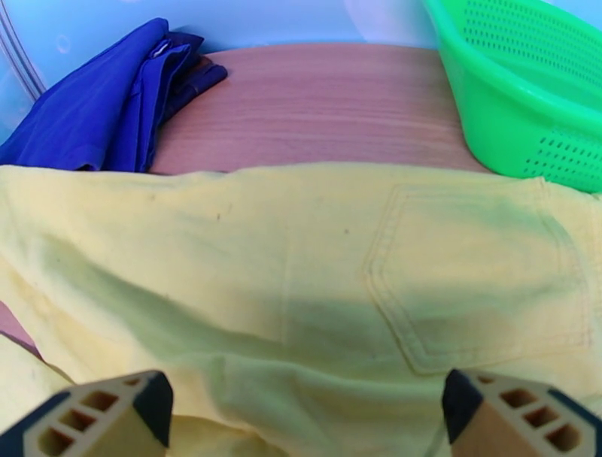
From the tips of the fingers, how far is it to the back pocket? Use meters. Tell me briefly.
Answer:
The back pocket lies roughly 0.116 metres from the fingertips.
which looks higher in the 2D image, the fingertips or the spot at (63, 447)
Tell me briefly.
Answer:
The fingertips are higher in the 2D image.
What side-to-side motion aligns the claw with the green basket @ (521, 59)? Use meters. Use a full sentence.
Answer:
With respect to the gripper tips, the lateral displacement of the green basket is 0.254 metres right.
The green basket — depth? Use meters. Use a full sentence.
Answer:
The green basket appears at a camera distance of 0.259 metres.
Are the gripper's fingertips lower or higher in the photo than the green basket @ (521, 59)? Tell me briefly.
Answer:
The gripper's fingertips are lower in the photo.
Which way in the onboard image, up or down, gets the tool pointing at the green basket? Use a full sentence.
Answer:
To aim directly at the green basket, the end effector must shift, in its own camera frame, up.
